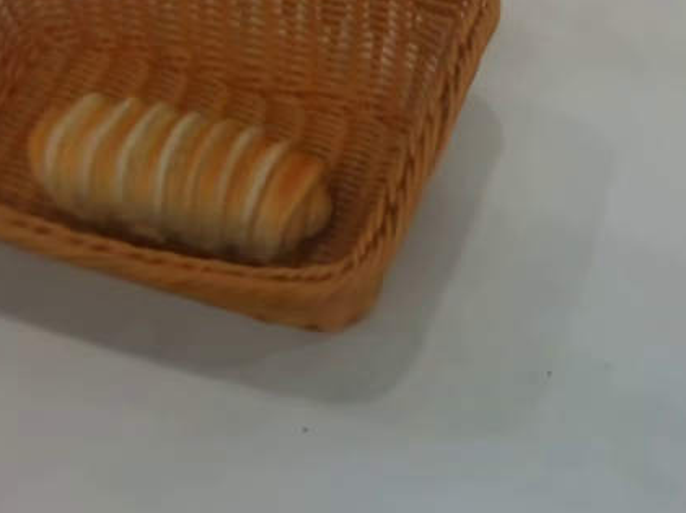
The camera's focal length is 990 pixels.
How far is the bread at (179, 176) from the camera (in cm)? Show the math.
Actual size ≈ 14.5 cm
Edges: (29, 139), (330, 213)
Size in pixels = √((330 - 29)² + (213 - 139)²) = 310 px
Distance from the camera = focal length × actual size / size in pixels = 990 × 14.5 / 310 = 46.3 cm
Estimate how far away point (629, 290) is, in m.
0.483
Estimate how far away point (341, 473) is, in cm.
44.4
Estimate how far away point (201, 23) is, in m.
0.519
